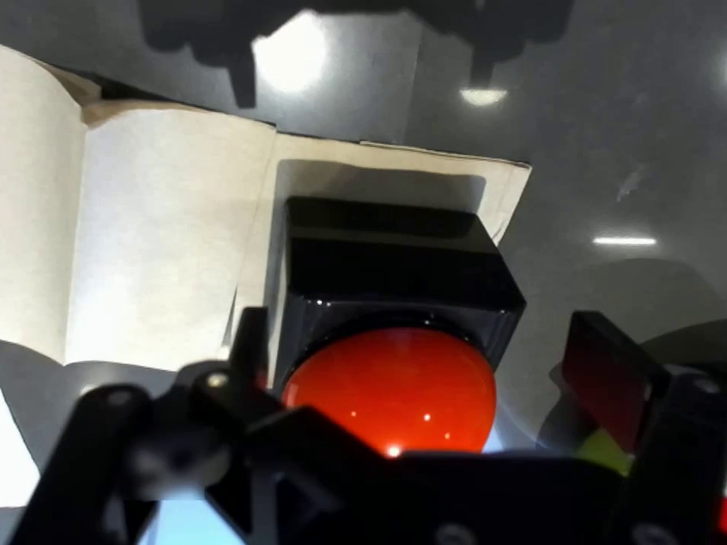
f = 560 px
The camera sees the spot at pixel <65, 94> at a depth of 21.1 cm.
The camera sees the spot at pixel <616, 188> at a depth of 28.3 cm.
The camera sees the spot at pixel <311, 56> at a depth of 22.4 cm.
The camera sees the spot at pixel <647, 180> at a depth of 28.3 cm.
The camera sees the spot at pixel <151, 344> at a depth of 30.8 cm.
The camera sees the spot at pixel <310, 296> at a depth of 20.3 cm.
